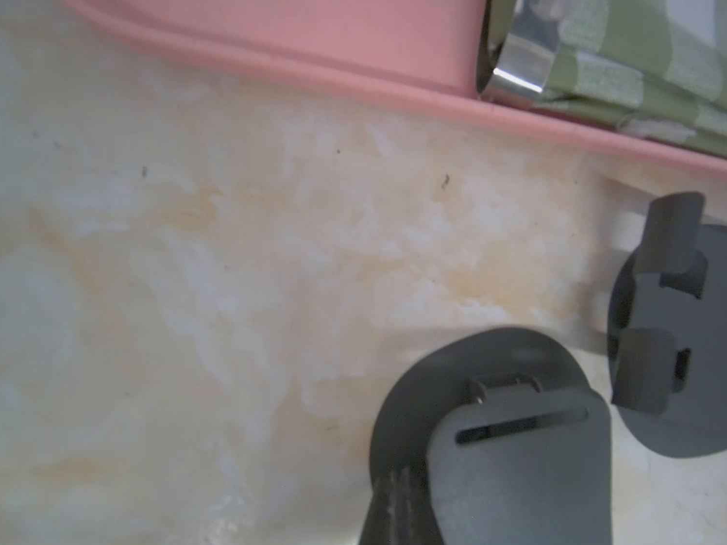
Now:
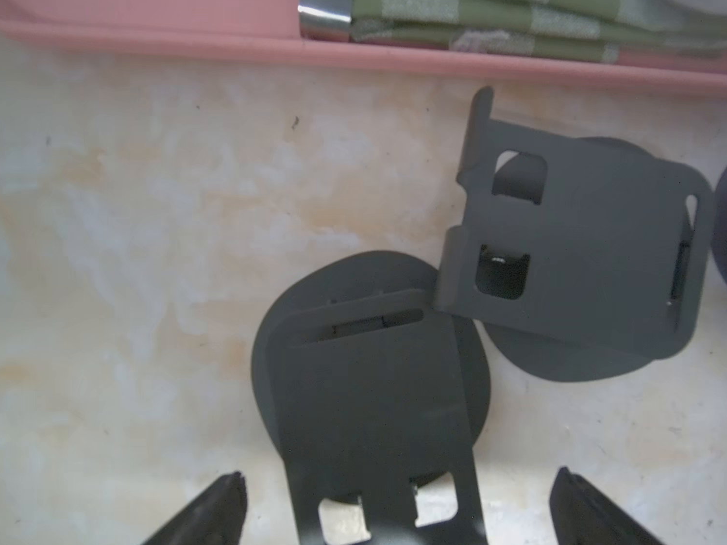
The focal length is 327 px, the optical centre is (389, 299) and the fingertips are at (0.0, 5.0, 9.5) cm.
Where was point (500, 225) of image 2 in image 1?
[675, 322]
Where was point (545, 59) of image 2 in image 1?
[694, 151]
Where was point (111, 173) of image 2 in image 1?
[227, 220]
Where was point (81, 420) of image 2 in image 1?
[172, 526]
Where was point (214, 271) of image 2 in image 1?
[348, 343]
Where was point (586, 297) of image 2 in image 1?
out of view
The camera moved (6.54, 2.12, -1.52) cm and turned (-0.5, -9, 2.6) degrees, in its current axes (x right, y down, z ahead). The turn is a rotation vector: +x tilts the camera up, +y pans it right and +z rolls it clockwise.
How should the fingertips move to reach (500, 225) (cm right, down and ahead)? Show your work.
Match in image 1: (675, 322)
Lens distortion: small
Corrected for the turn = (675, 322) rotated by (0.5, 9, -2.6) degrees = (782, 306)
Disparity in x = 782 - 500 = 282 px
Pixels from centre = 782 - 389 = 393 px
Depth = (focal length * move right - pixels from centre * move ahead) / disparity = (327 * 6.54 - 393 * (-1.52)) / 282 = (2138.58 - (-597.36)) / 282 = 2735.94 / 282 = 9.7 cm
Right of the camera = (x - centre x) * depth / focal length = (500 - 389) * 9.7 / 327 = 3.3 cm
Down from the camera = (y - centre y) * depth / focal length = (225 - 299) * 9.7 / 327 = -2.2 cm
From the fingertips = (right, down, depth) - fingertips = (3.3, -2.2, 9.7) - (0.0, 5.0, 9.5) = (3.3, -7.2, 0.2) cm
Would closing now pinch that exact spot? no
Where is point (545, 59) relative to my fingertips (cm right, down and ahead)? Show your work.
Match in image 1: (694, 151)
Lens distortion: small
Corrected for the turn = (694, 151) rotated by (0.5, 9, -2.6) degrees = (800, 102)
Disparity in x = 800 - 545 = 255 px
Pixels from centre = 800 - 389 = 411 px
Depth = (focal length * move right - pixels from centre * move ahead) / disparity = (327 * 6.54 - 411 * (-1.52)) / 255 = (2138.58 - (-624.72)) / 255 = 2763.3 / 255 = 10.8 cm
Right of the camera ~ 5.1 cm
Down from the camera ~ -7.5 cm
From the fingertips = (right, down, depth) - fingertips = (5.1, -7.5, 10.8) - (0.0, 5.0, 9.5) = (5.1, -12.5, 1.3) cm
Would closing now pinch that exact spot? no
